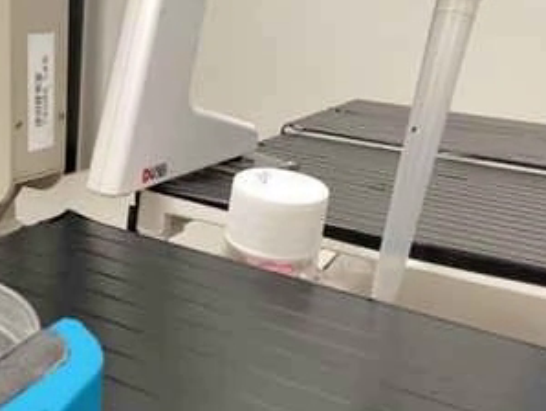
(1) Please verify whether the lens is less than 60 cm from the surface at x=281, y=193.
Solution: yes
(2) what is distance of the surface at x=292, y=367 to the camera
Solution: 24.3 cm
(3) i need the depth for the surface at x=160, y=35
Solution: 40.4 cm
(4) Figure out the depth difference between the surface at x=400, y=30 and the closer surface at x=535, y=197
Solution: 61.6 cm
